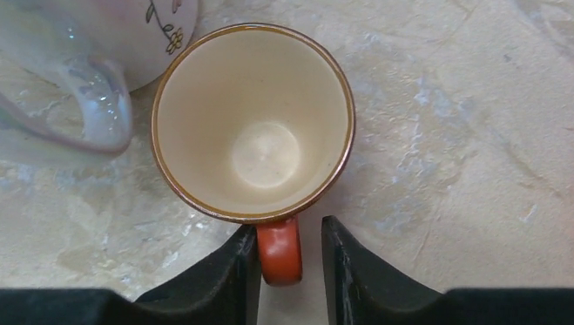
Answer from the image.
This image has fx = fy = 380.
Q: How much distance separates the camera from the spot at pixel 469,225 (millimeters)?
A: 163 millimeters
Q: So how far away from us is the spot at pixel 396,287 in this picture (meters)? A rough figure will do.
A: 0.08 meters
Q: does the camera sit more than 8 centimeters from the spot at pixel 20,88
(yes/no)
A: Yes
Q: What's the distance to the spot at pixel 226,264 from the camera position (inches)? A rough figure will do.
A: 4 inches
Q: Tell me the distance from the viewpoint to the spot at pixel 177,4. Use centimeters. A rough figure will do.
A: 16 centimeters
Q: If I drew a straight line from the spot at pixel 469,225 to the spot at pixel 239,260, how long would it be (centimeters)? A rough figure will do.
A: 11 centimeters
